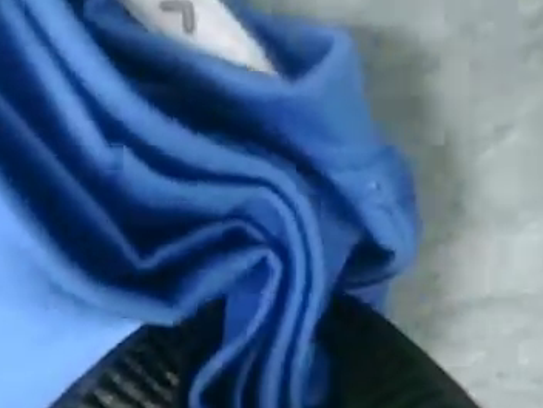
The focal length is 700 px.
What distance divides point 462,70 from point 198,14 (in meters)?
0.038

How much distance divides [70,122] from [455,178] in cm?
5.8

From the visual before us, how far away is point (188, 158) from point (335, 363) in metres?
0.039

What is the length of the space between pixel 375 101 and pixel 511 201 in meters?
0.028

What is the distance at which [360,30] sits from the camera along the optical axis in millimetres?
99

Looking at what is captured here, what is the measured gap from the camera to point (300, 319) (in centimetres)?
10.1

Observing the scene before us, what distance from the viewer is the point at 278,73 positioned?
0.093m

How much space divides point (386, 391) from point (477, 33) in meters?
0.053

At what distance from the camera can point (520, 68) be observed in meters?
0.099

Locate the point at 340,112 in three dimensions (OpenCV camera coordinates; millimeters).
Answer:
(9, -12, 93)

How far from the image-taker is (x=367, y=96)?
104 mm

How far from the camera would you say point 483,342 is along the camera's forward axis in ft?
0.414

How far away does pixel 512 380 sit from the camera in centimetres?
13.0

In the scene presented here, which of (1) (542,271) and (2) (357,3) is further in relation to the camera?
(1) (542,271)

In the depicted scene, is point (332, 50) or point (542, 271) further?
point (542, 271)

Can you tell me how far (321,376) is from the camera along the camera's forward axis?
10.9 cm

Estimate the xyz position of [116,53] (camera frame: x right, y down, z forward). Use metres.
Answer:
(-0.020, -0.020, 0.094)

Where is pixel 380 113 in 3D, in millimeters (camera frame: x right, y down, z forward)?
(16, -14, 105)

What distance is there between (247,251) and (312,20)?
0.111 feet

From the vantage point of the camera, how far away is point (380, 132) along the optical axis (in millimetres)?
105
